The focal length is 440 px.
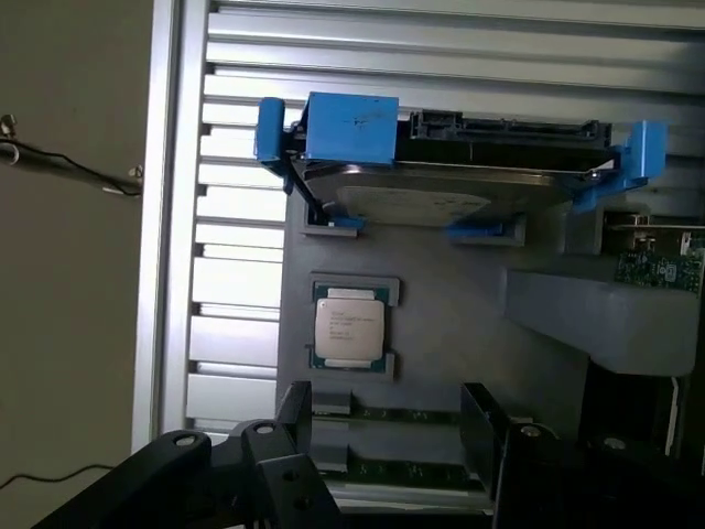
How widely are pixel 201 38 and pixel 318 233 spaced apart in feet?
0.520

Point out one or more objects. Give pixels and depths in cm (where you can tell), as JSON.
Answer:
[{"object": "hard drive", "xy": [519, 174], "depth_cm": 13.1}, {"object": "cpu", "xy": [349, 330], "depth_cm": 26.4}, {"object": "pale label", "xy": [414, 206]}]

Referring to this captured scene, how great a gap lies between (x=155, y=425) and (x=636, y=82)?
389 millimetres

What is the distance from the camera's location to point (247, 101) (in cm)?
28.3

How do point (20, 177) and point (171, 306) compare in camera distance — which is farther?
point (20, 177)

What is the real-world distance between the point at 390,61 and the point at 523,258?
0.153 m

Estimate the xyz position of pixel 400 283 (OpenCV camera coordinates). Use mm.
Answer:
(31, 9, 276)

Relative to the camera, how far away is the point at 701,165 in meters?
0.276

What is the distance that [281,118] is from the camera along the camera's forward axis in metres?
0.119

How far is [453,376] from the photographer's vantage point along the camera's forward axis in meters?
0.278

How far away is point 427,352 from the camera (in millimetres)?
278

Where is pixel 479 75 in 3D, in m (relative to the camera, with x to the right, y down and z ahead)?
(0.082, -0.125, 0.278)

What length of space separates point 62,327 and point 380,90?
1187 millimetres

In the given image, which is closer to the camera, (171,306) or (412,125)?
(412,125)

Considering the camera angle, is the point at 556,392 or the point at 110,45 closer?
the point at 556,392

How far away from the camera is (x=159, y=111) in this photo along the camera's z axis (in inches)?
11.04

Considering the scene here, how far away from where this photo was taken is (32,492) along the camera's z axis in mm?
1156

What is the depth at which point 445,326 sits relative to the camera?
0.908ft
